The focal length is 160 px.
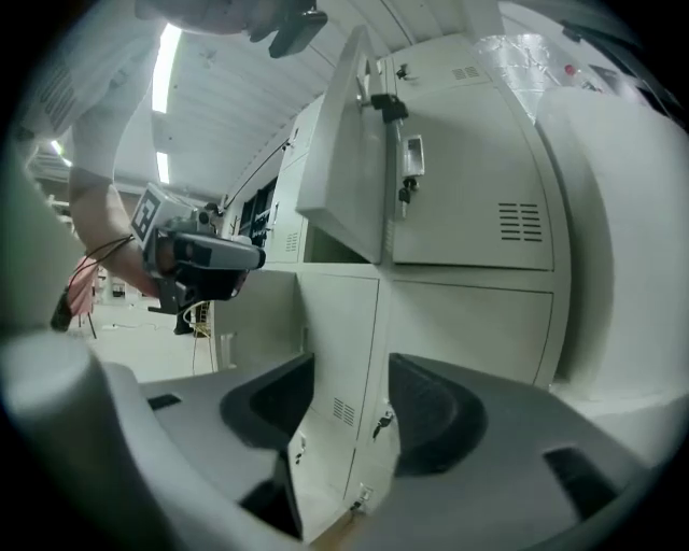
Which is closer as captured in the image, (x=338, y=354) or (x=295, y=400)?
(x=295, y=400)

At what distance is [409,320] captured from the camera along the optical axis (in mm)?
273

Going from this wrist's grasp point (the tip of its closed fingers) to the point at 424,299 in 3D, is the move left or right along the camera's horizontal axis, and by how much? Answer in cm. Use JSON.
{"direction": "right", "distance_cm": 13.0}

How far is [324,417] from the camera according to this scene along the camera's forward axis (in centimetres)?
37.5

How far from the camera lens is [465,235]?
0.727 ft

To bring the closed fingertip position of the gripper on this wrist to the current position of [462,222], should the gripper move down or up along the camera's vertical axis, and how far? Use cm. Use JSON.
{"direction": "up", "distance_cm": 13.4}

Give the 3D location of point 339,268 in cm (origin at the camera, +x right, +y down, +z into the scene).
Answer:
(-2.9, -1.1, 38.5)

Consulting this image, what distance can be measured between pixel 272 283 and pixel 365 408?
1.284 feet

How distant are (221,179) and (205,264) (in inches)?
172.50

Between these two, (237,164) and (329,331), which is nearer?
(329,331)

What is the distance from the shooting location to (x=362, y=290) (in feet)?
1.113

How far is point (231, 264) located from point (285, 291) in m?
0.330

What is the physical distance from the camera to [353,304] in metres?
0.350

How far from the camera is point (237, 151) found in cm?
204.3

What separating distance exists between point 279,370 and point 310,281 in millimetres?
393

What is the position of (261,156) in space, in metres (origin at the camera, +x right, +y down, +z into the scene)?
(-1.521, -1.952, 2.180)

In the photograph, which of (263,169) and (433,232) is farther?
(263,169)

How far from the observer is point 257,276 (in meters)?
0.388

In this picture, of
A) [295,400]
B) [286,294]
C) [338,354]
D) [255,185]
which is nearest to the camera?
[295,400]

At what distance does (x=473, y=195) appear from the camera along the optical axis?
0.709ft

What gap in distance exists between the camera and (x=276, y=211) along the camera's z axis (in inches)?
25.63

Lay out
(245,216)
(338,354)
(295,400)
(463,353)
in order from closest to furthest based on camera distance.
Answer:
1. (295,400)
2. (463,353)
3. (338,354)
4. (245,216)

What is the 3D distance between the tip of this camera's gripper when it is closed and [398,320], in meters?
0.203

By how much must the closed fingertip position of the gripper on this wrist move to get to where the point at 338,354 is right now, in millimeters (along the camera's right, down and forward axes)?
(-25, 141, 257)

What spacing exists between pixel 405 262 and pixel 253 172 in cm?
338.9

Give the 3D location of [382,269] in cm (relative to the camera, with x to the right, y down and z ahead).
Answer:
(6.0, -0.7, 31.6)

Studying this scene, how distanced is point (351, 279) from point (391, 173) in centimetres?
25.1
